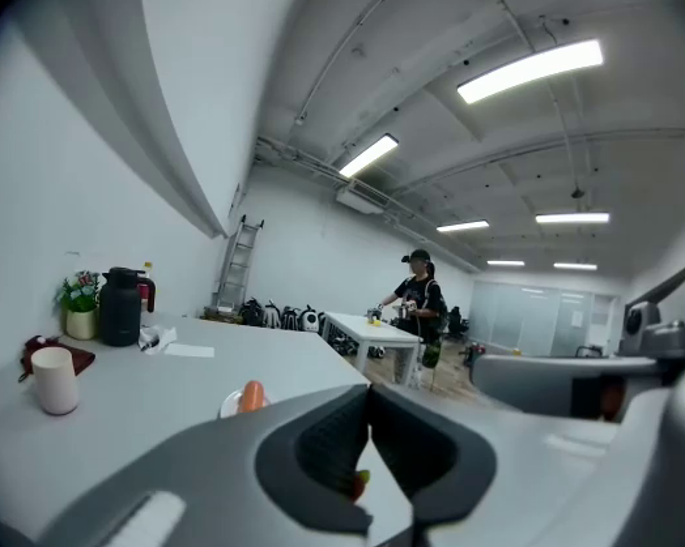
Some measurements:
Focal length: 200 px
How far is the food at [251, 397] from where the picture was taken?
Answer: Roughly 36.0 centimetres
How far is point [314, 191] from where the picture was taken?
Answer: Roughly 389.0 centimetres
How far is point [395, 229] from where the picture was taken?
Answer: Roughly 481.0 centimetres
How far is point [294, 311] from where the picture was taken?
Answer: Roughly 327.7 centimetres
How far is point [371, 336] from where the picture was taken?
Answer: Roughly 125.9 centimetres
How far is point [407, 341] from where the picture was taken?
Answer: Roughly 136.4 centimetres
